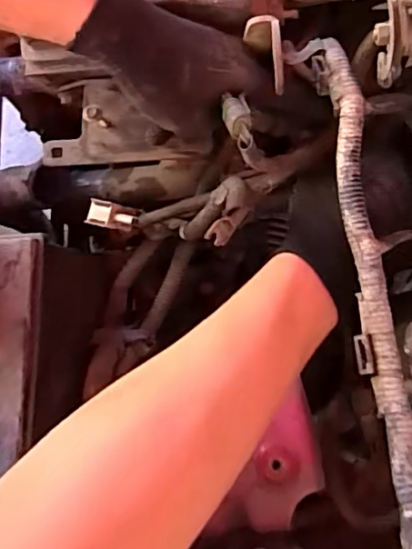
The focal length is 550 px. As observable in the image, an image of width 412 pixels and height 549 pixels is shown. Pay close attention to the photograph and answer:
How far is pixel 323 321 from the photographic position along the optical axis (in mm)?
327

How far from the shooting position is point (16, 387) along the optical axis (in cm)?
36.5

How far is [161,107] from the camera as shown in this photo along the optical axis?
0.310 metres

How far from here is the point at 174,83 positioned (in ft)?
0.992

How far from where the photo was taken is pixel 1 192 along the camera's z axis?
0.447 meters

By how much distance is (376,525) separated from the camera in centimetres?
44.3

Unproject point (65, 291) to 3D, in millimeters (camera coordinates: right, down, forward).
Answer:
(-115, 4, 512)

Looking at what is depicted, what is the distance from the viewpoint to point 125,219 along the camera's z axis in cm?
44.3

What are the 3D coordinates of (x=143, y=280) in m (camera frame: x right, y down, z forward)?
(-0.053, -0.003, 0.536)

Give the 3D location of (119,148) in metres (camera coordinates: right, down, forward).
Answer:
(-0.061, -0.094, 0.401)

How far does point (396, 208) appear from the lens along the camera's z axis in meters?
0.349

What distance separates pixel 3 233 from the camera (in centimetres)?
38.0
